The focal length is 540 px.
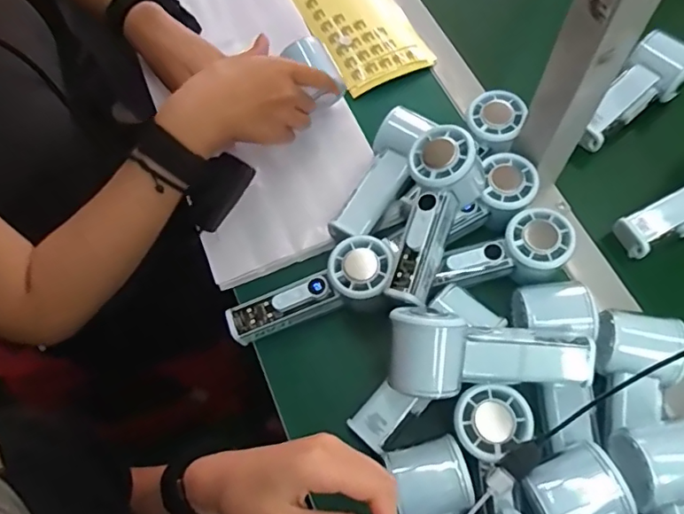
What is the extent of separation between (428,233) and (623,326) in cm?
17.5

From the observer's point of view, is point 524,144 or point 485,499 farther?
point 524,144

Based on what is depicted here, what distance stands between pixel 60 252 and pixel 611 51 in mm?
448

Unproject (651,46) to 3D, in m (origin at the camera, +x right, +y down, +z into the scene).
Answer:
(0.333, -0.226, 0.577)

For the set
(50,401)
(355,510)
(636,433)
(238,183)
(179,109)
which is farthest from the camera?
(50,401)

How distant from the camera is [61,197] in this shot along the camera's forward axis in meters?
0.47

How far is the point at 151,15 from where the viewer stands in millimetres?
558

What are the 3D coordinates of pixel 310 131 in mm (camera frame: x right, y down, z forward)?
(-34, -136, 583)

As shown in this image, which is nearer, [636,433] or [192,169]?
[636,433]

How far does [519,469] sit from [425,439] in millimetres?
74

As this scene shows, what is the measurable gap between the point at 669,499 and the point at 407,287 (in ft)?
0.74

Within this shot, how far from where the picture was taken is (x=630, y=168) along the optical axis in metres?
0.76

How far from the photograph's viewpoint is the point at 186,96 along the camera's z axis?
1.433 ft

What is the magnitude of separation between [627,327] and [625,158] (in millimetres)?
417

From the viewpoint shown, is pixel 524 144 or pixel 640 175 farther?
pixel 640 175

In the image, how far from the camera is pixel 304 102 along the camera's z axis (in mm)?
505

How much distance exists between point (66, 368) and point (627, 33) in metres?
0.75

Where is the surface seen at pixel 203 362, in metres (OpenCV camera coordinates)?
(-0.209, 0.159, 0.812)

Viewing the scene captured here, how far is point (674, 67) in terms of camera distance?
56.0 cm

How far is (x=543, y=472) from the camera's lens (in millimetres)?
385

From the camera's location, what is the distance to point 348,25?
2.147ft

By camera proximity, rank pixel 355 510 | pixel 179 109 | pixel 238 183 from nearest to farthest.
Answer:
pixel 355 510 < pixel 179 109 < pixel 238 183

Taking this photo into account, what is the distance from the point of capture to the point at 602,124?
0.56 meters
